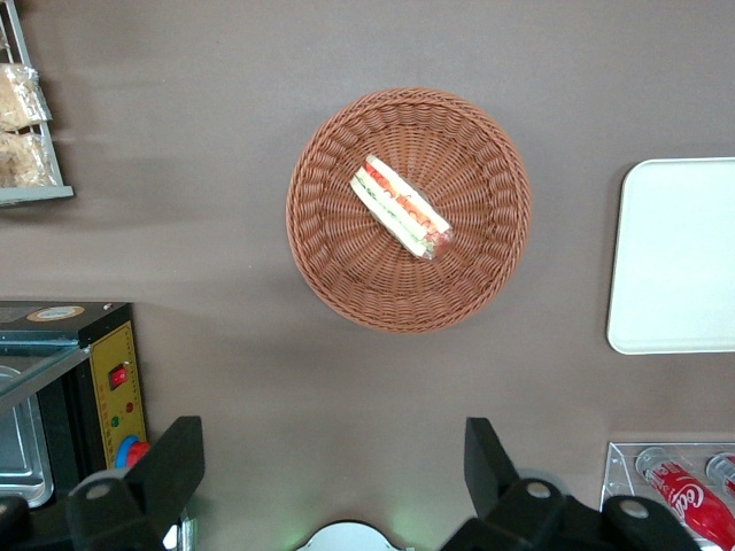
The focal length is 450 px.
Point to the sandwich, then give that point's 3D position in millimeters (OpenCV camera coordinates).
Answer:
[400,209], at (32, -79, 490)

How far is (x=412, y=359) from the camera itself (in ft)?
2.096

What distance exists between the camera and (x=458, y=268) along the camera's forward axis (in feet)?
1.938

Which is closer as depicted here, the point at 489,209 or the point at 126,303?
the point at 489,209

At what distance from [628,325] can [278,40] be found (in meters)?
0.598

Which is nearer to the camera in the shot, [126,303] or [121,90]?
[121,90]

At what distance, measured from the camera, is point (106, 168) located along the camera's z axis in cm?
57.8

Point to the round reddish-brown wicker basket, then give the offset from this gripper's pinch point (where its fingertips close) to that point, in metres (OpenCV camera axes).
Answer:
[332, 253], offset (-0.038, -0.090, 0.427)

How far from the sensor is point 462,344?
633 mm

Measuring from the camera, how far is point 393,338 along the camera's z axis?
0.631 metres

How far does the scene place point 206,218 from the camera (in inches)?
23.33

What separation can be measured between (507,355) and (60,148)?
660 millimetres

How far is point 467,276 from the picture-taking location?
58.5cm

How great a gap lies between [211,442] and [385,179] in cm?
47.4

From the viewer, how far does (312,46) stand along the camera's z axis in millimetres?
540

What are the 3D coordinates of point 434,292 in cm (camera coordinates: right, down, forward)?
(8.5, 1.4, 59.6)

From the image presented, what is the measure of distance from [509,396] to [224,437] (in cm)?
43.1

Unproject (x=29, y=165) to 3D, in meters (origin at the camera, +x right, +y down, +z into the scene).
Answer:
(-0.417, -0.141, 0.541)
